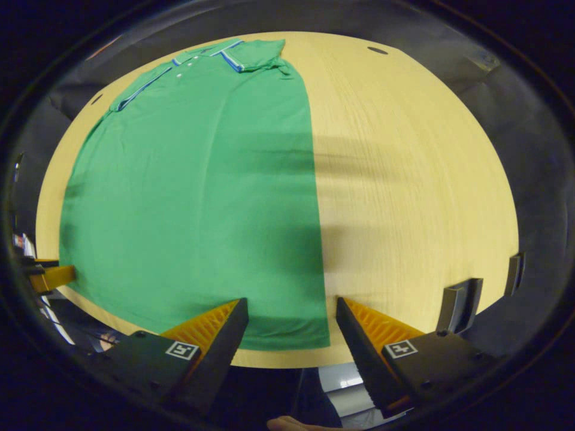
[INFO] the point at (204, 165) depth from viewpoint (cm): 15.5
[INFO] the point at (327, 162) depth from viewpoint (cm): 15.6
[INFO] the point at (151, 167) depth from viewpoint (cm): 15.5
[INFO] the point at (200, 347) depth from viewpoint (cm): 6.9
[INFO] the point at (139, 189) depth from viewpoint (cm): 15.0
[INFO] the point at (314, 264) depth from viewpoint (cm): 13.8
[INFO] camera range to the point at (377, 224) (cm): 14.4
